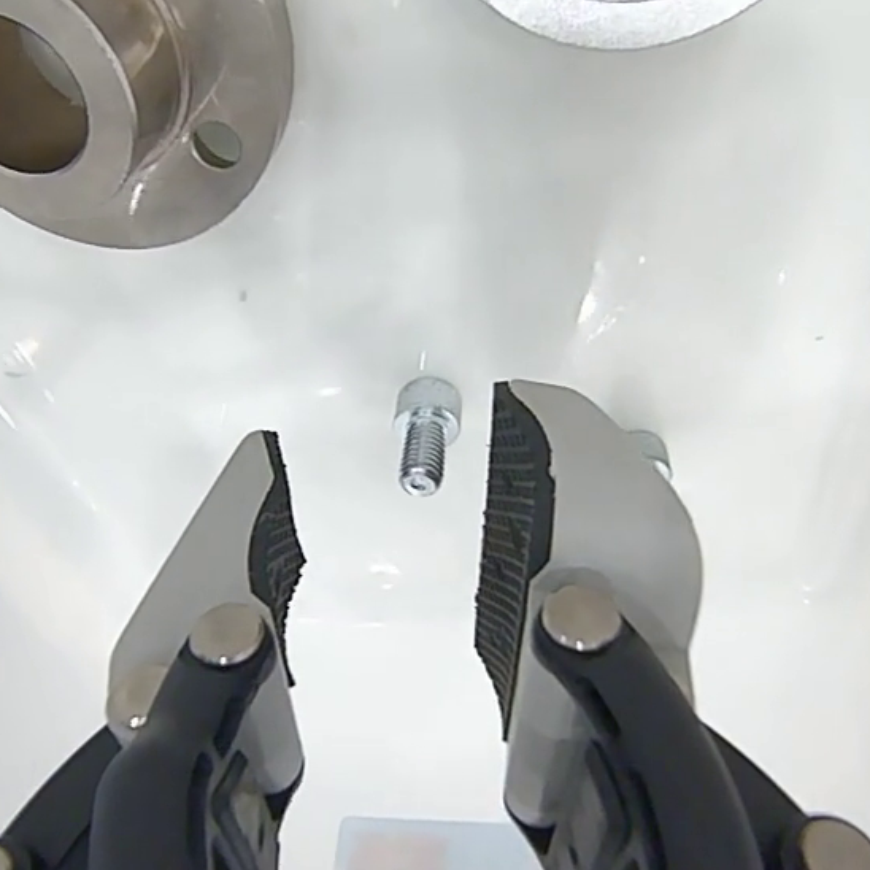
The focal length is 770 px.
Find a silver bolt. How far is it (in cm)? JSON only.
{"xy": [427, 407], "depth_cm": 14.4}
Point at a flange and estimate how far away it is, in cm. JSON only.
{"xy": [75, 23], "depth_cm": 8.0}
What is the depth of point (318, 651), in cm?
21.7
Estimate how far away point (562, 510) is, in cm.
10.0
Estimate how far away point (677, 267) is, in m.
0.121
